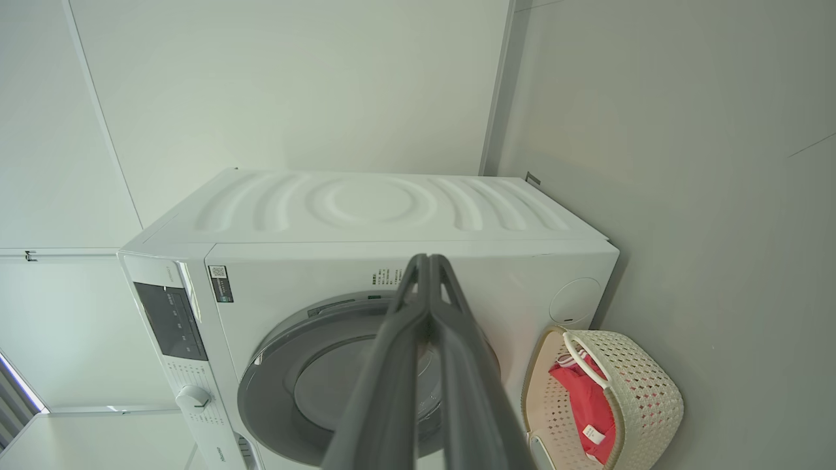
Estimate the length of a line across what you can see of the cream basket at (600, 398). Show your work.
Actual size: about 27.5 cm
Edge pixels: (522, 398), (681, 398)
Size in the image = 681 - 522 = 159 px
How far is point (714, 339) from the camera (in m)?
0.437
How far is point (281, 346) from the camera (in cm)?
51.0
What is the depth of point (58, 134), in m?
0.832
